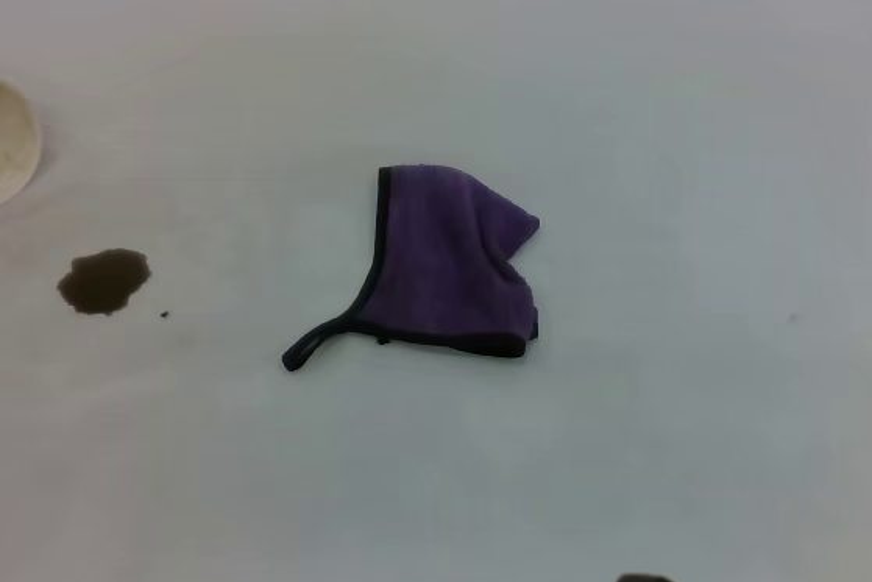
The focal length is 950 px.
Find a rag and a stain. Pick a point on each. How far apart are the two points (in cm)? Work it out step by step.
Rag: at (453, 273), depth ≈ 57.9 cm
Stain: at (106, 283), depth ≈ 58.4 cm
Gap across the image ≈ 21.1 cm
Depth gap = 58.4 − 57.9 = 0.5 cm
Total distance = √(gap across the image² + depth gap²) = √(21.1² + 0.5²) = 21.1 cm
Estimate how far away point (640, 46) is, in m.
0.695
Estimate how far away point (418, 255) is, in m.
0.587
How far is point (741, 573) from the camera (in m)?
0.488
